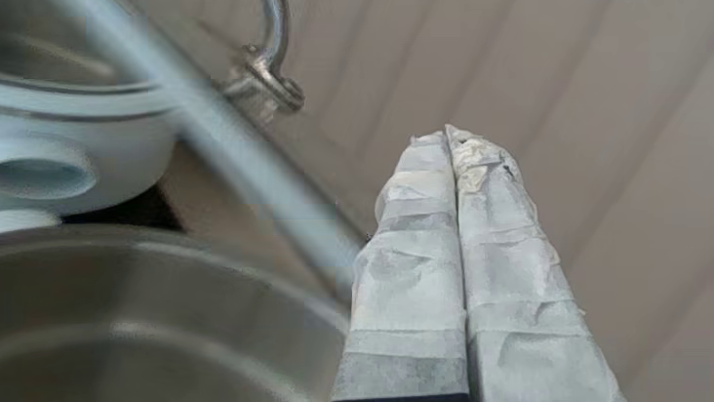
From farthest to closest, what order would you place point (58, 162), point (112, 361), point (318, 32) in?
point (318, 32), point (58, 162), point (112, 361)

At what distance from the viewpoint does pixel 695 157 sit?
1.117ft

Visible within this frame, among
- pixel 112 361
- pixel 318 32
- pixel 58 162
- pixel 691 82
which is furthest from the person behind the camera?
pixel 318 32

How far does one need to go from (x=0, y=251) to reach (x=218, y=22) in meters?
0.48

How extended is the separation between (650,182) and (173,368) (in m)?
0.33

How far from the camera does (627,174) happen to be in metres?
0.37

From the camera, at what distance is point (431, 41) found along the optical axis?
1.654 ft

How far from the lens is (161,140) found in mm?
587

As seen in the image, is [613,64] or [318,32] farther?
[318,32]

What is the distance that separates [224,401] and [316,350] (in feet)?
0.22

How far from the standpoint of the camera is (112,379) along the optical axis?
1.321 feet

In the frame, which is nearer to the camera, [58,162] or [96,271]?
[96,271]

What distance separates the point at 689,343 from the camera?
1.135ft

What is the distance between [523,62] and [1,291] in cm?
35.8

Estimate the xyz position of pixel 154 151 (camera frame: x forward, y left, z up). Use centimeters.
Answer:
(58.7, 18.6, 4.6)

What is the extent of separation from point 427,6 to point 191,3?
44.0 cm

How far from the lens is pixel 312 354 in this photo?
1.389 ft

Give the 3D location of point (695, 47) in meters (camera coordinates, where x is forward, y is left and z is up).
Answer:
(0.339, -0.193, 0.088)

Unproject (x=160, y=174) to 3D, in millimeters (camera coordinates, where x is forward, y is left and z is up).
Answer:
(622, 192, 27)

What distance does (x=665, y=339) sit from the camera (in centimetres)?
35.6

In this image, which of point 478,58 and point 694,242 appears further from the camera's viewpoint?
point 478,58

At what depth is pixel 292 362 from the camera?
16.90 inches

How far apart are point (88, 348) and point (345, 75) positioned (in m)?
0.32
